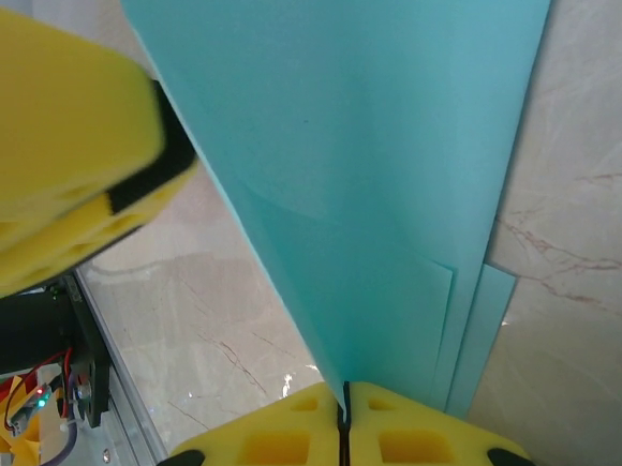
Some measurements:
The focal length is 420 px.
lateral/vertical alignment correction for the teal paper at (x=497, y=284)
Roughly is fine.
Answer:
Right: 3cm, up: 4cm
